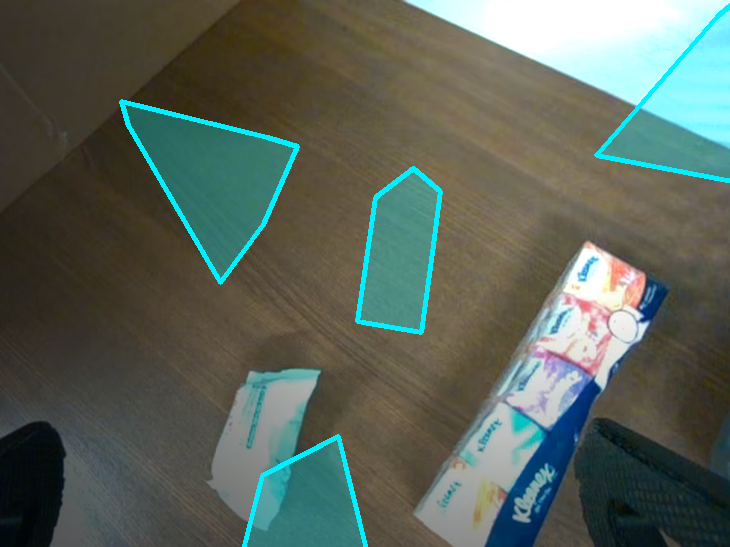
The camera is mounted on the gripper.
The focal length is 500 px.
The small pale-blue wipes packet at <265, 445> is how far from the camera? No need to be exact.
38 centimetres.
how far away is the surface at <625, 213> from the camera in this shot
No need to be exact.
51 centimetres.
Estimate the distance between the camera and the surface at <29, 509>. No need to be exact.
7 centimetres.
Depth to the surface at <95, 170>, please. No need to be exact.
55 centimetres.
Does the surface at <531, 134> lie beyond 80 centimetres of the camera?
No.
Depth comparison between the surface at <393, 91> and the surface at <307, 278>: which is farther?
The surface at <393, 91>.
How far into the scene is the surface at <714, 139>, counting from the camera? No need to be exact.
54 centimetres.
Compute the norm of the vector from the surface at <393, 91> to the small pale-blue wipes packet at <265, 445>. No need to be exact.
42 centimetres.
